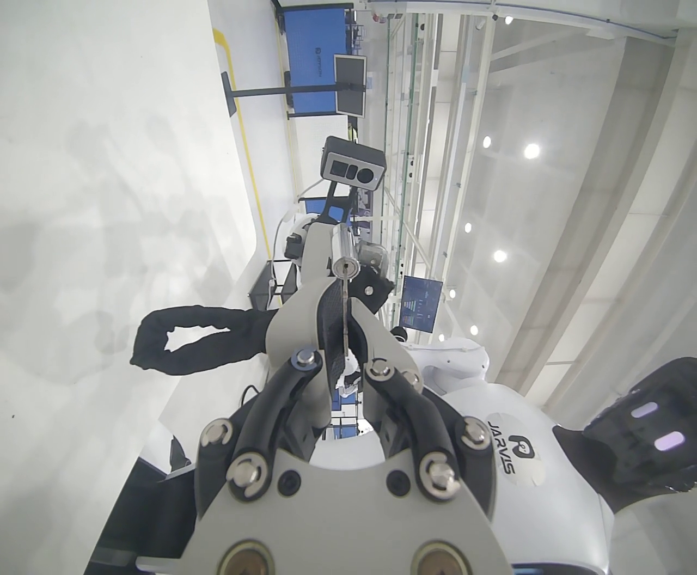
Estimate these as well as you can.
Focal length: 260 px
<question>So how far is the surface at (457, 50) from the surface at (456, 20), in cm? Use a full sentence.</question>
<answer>The straight-line distance between the surface at (457, 50) and the surface at (456, 20) is 40.2 cm.</answer>
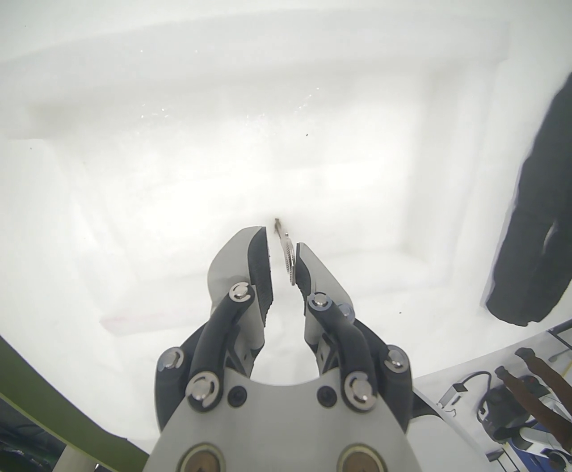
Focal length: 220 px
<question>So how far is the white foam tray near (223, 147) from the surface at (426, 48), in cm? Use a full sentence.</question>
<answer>The straight-line distance between the white foam tray near (223, 147) and the surface at (426, 48) is 14.9 cm.</answer>
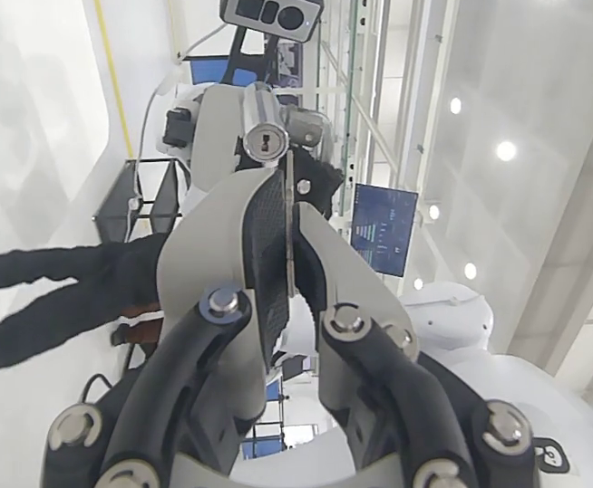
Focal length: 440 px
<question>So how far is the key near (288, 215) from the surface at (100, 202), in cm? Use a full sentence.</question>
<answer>The straight-line distance between the key near (288, 215) and the surface at (100, 202) is 265.2 cm.</answer>
